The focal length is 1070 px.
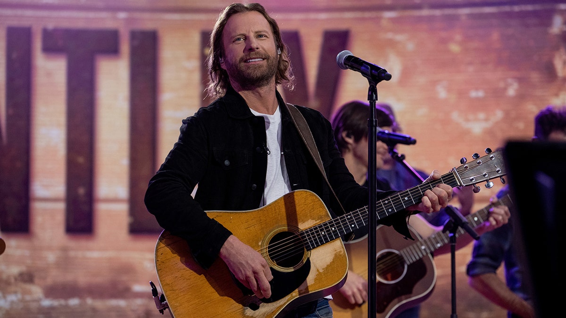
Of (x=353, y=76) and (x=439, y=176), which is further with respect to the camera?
(x=353, y=76)

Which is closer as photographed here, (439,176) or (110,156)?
(439,176)

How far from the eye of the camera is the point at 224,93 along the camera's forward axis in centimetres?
646

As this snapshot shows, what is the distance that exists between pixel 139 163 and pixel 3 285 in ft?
6.61

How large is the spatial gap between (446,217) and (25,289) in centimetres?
521

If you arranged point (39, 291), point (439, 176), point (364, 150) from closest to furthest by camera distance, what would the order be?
point (439, 176)
point (364, 150)
point (39, 291)

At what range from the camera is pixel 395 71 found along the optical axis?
12102mm

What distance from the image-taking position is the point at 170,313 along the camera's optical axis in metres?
4.87

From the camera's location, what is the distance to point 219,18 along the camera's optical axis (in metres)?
6.13

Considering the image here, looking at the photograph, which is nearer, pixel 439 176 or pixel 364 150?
pixel 439 176

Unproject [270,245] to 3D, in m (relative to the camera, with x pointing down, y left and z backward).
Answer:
(0.41, 0.06, -5.09)

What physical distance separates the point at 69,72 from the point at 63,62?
142 millimetres

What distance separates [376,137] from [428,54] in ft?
25.8

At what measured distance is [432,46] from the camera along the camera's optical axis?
1205cm

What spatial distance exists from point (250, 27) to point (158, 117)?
6.69m

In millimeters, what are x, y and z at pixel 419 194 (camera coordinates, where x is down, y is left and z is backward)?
(171, -648, -5082)

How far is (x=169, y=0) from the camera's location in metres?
12.4

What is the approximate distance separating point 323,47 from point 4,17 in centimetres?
367

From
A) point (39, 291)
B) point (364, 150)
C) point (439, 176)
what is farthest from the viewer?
point (39, 291)

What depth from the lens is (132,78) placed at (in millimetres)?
12305

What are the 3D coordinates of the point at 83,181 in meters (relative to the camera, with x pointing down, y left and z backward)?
(0.25, 2.27, -12.13)

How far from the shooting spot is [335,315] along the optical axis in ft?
23.7

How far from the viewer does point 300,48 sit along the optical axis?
12.3 m
